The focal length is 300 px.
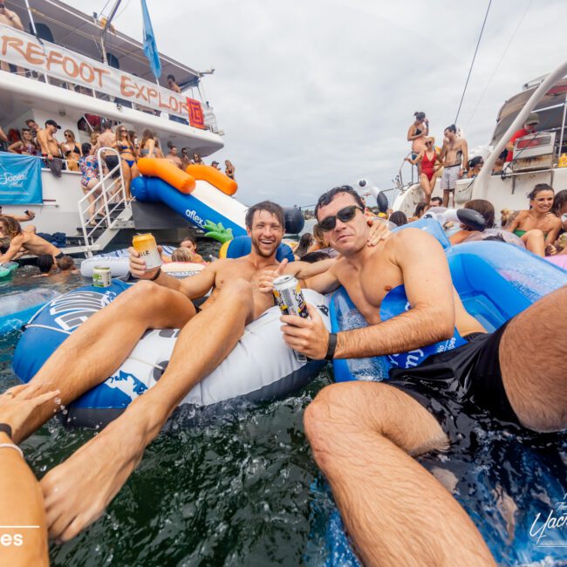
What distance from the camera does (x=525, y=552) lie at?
2.86 ft

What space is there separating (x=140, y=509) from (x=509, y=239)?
3814 mm

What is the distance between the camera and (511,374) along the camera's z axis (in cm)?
114

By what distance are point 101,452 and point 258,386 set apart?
35.7 inches

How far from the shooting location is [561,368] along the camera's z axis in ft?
3.24

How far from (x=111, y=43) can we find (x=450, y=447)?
1568 cm

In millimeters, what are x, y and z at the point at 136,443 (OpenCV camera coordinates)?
(-553, 602, 1130)

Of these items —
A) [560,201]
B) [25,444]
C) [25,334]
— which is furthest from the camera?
[560,201]

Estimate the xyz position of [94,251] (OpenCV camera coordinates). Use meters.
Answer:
(-4.73, -0.80, 7.52)

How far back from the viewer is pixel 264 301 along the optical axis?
2.63 meters

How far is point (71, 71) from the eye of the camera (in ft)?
25.7

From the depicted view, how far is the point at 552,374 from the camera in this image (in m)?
1.01

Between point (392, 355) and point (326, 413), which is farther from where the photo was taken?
point (392, 355)

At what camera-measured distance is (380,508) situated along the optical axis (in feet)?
2.85

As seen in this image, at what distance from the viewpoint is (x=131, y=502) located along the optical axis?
124cm

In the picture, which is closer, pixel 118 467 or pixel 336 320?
pixel 118 467

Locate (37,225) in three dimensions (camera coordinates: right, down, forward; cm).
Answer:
(-591, -140, 723)

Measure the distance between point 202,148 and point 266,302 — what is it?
39.5 ft

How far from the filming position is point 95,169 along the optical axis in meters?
7.74

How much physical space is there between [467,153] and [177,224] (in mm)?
7523

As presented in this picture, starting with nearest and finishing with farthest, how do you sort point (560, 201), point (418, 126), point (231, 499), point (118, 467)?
1. point (118, 467)
2. point (231, 499)
3. point (560, 201)
4. point (418, 126)

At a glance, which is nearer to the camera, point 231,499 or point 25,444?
point 231,499

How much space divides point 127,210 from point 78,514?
778 centimetres
